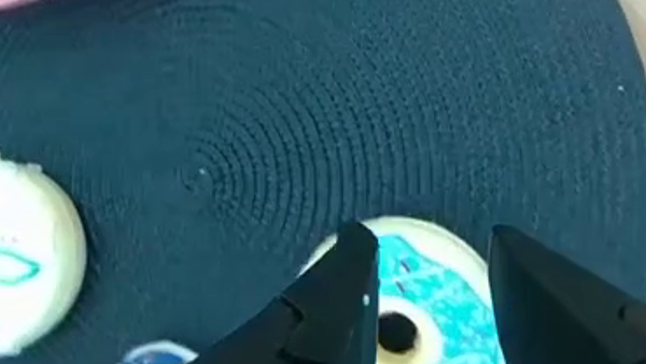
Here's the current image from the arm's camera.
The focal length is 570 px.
distance from the black woven disc located at <342, 58> to the blue-iced donut located at <421, 338>: 0.11m
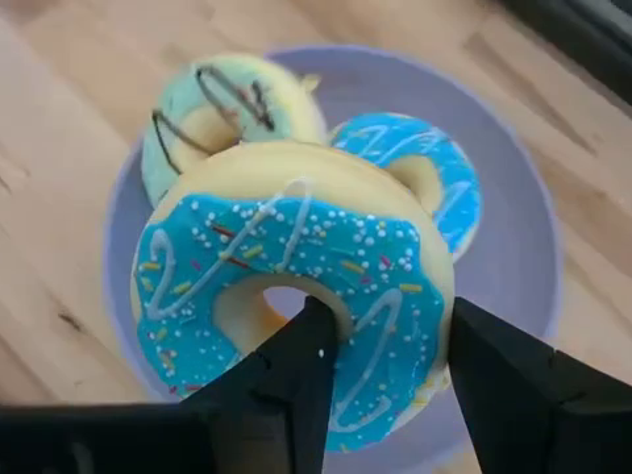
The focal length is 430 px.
distance from the surface at <582, 203> to the lilac plate located at <519, 250>: 0.06m
